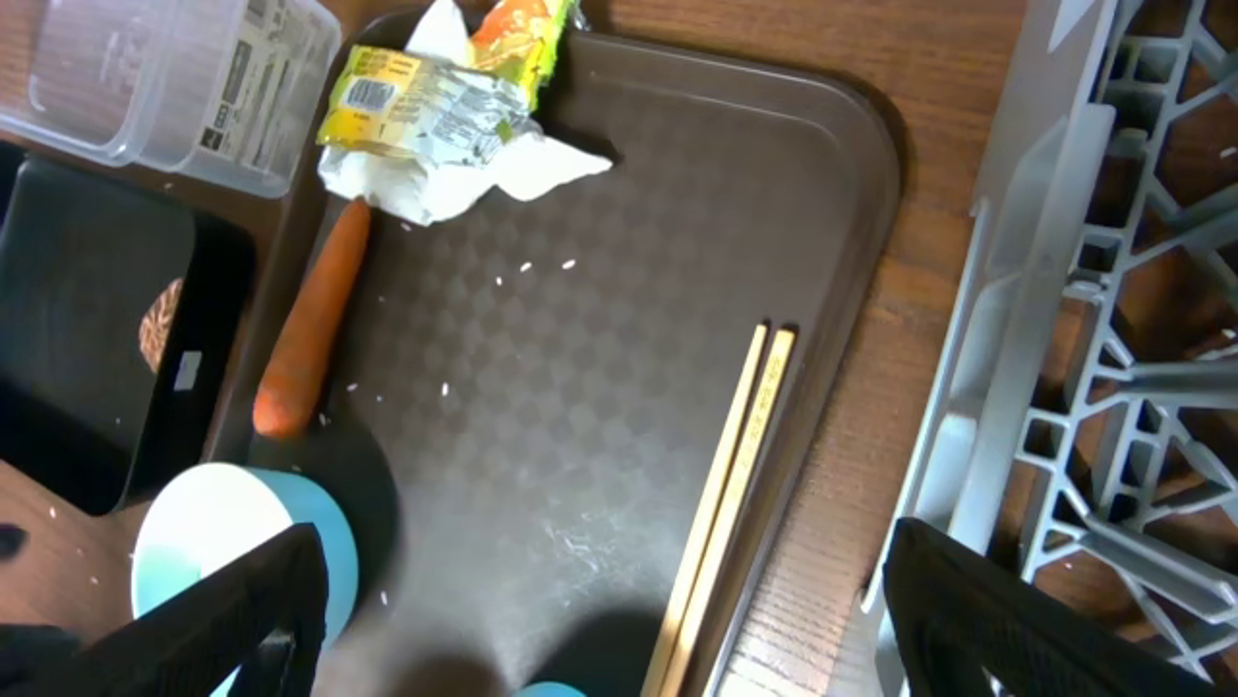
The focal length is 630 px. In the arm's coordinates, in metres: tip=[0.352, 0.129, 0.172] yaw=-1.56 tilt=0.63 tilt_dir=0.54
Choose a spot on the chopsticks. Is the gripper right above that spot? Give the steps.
Chopsticks: pixel (726, 492)
Spot straight below the gripper: (760, 472)
Gap right in the picture ≈ -0.014 m
Gap up in the picture ≈ -0.010 m
Picture right, in the arm's axes = (cos(yaw), sin(yaw)) = (cos(-1.56), sin(-1.56)) = (0.011, -1.000)
Picture up, in the arm's axes = (-sin(yaw), cos(yaw)) = (1.000, 0.011)
Move = gap right · picture right + gap up · picture up = -0.014 · (0.011, -1.000) + (-0.010) · (1.000, 0.011) = (-0.010, 0.014) m
Goal = tip + move = (0.352, 0.129) + (-0.010, 0.014) = (0.342, 0.143) m
Distance to move = √((-0.010)² + 0.014²) = 0.017 m
Lined up (within 0.02 m)? 0.017 < 0.02, so yes
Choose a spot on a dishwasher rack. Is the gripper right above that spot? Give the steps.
Dishwasher rack: pixel (1084, 446)
Spot straight below the gripper: (760, 472)
Gap right in the picture ≈ 0.111 m
Gap up in the picture ≈ 0.014 m
Picture right, in the arm's axes = (cos(yaw), sin(yaw)) = (cos(-1.56), sin(-1.56)) = (0.011, -1.000)
Picture up, in the arm's axes = (-sin(yaw), cos(yaw)) = (1.000, 0.011)
Move = gap right · picture right + gap up · picture up = 0.111 · (0.011, -1.000) + 0.014 · (1.000, 0.011) = (0.015, -0.111) m
Goal = tip + move = (0.352, 0.129) + (0.015, -0.111) = (0.367, 0.018) m
Distance to move = √(0.015² + (-0.111)²) = 0.112 m
Lined up (within 0.02 m)? 0.112 ≥ 0.02, so no
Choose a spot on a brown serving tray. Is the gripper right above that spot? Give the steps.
Brown serving tray: pixel (639, 252)
Spot straight below the gripper: (760, 472)
Gap right in the picture ≈ -0.053 m
Gap up in the picture ≈ 0.096 m
Picture right, in the arm's axes = (cos(yaw), sin(yaw)) = (cos(-1.56), sin(-1.56)) = (0.011, -1.000)
Picture up, in the arm's axes = (-sin(yaw), cos(yaw)) = (1.000, 0.011)
Move = gap right · picture right + gap up · picture up = -0.053 · (0.011, -1.000) + 0.096 · (1.000, 0.011) = (0.095, 0.054) m
Goal = tip + move = (0.352, 0.129) + (0.095, 0.054) = (0.447, 0.183) m
Distance to move = √(0.095² + 0.054²) = 0.109 m
Lined up (within 0.02 m)? 0.109 ≥ 0.02, so no
